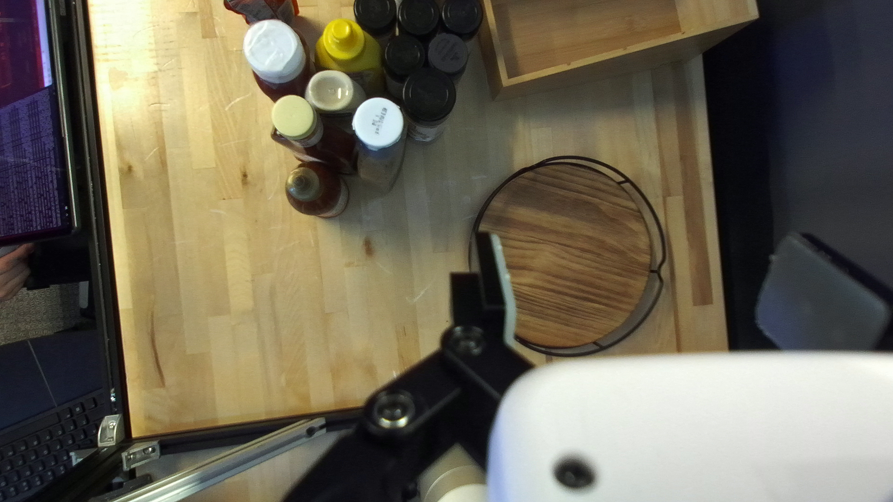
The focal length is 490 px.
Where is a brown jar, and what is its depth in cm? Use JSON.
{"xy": [317, 194], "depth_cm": 46.7}
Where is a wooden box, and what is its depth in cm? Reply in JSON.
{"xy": [556, 42], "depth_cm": 62.3}
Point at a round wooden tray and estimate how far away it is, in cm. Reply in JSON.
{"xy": [563, 213], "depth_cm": 60.8}
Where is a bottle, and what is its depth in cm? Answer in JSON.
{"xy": [321, 143], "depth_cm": 45.0}
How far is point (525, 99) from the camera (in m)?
0.629
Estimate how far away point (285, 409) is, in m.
0.607
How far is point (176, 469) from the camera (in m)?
0.586
